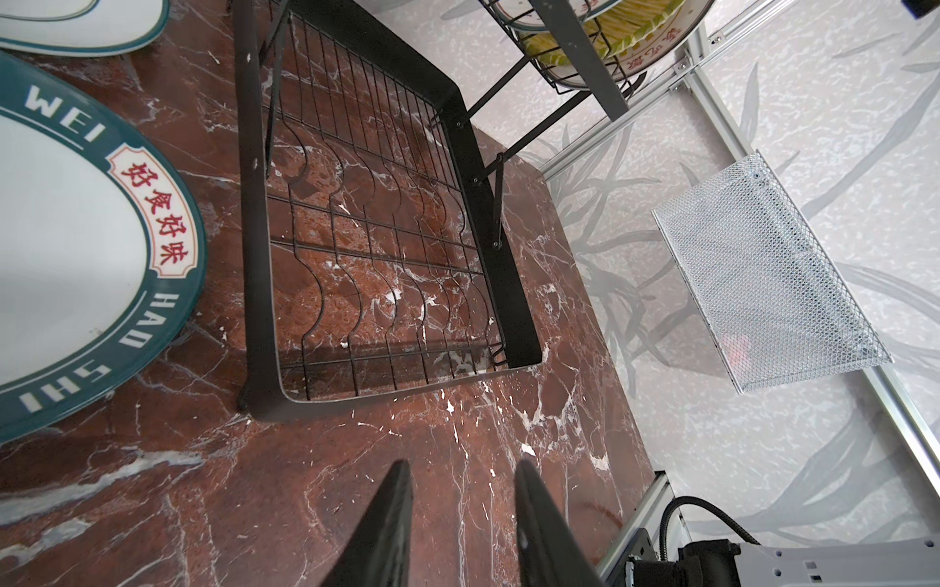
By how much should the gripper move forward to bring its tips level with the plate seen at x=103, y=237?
12.4 centimeters

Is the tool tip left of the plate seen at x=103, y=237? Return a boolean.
false

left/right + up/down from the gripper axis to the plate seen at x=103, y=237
21.5 centimeters to the left / 2.8 centimeters up

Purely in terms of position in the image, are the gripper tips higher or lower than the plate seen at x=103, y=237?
lower

